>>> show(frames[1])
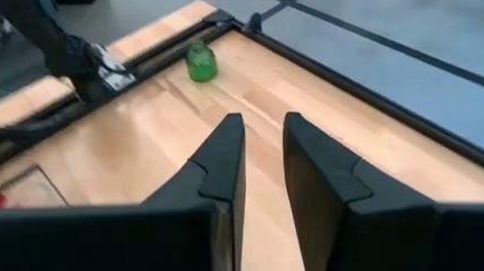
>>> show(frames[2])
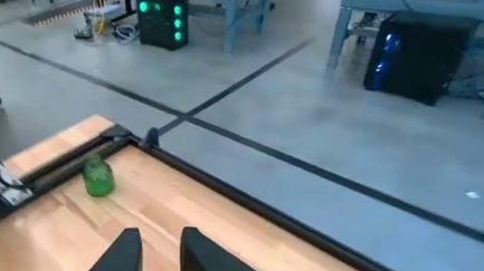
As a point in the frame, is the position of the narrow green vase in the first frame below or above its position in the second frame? Above.
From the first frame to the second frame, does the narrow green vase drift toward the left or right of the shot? Left.
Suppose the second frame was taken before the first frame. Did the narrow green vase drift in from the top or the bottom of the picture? The bottom.
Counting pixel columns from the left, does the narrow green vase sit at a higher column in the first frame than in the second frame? Yes.
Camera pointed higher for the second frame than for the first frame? Yes.
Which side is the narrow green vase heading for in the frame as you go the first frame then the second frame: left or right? Left.
